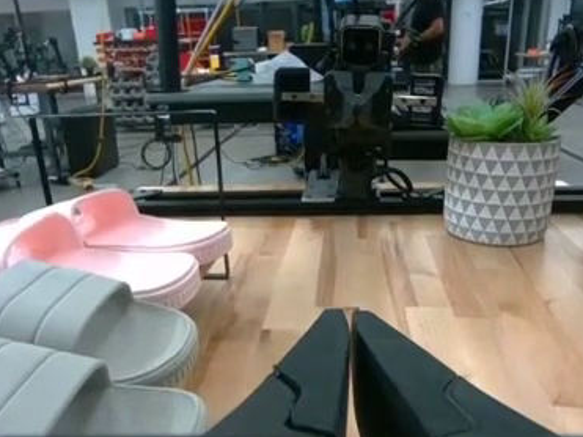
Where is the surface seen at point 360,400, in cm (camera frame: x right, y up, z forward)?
(1.2, -3.1, 8.6)

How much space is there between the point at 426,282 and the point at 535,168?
151 millimetres

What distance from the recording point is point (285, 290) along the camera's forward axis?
1.387 feet

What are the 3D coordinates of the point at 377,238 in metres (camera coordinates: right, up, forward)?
(0.086, -0.020, 0.503)

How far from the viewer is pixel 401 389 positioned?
0.225 feet

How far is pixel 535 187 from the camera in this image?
461 millimetres

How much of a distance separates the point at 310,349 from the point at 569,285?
1.282 feet

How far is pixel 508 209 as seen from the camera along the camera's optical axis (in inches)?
18.34

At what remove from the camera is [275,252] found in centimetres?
48.5

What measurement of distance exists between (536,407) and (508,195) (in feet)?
0.740

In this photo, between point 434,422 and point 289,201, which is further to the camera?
point 289,201

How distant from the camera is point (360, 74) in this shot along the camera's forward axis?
20.69 inches

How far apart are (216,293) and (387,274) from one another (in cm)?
14.7

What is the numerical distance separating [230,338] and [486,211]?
0.267 m

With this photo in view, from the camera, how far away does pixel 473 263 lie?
44.4cm

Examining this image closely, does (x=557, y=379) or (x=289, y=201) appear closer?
(x=557, y=379)

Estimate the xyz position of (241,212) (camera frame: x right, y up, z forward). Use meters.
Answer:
(-0.057, 0.006, 0.583)

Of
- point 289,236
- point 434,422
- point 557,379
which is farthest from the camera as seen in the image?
point 289,236

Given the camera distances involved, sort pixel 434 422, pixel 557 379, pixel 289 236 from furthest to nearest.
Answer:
pixel 289 236, pixel 557 379, pixel 434 422

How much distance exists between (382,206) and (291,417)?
50.7 centimetres

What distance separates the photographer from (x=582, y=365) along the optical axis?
1.050ft

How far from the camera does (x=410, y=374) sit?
73mm
